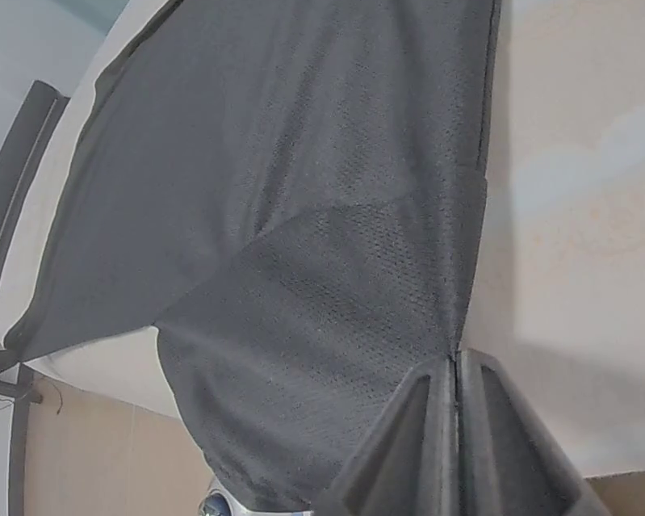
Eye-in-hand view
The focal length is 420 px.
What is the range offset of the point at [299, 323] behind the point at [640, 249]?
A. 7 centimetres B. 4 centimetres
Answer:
A
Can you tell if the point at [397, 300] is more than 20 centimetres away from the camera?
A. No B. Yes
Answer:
A
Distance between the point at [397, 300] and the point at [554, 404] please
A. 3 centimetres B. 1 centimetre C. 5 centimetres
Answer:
C
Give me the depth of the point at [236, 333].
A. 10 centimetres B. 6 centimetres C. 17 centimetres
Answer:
C
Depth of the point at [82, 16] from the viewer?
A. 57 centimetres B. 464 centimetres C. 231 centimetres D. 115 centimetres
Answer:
C
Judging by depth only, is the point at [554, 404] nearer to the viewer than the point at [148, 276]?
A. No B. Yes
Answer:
B
